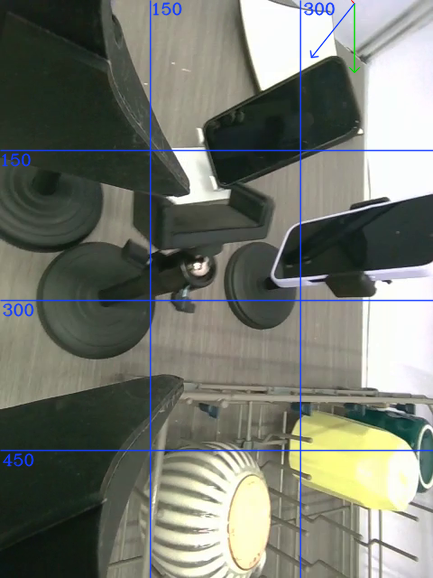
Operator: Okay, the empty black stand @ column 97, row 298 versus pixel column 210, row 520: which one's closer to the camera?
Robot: Pixel column 210, row 520
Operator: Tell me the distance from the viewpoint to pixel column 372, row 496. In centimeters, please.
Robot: Roughly 32.8 centimeters
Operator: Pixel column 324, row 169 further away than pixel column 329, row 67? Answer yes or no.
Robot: Yes
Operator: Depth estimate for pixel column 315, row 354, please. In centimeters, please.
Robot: Roughly 50.6 centimeters
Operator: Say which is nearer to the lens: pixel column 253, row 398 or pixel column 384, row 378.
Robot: Pixel column 253, row 398
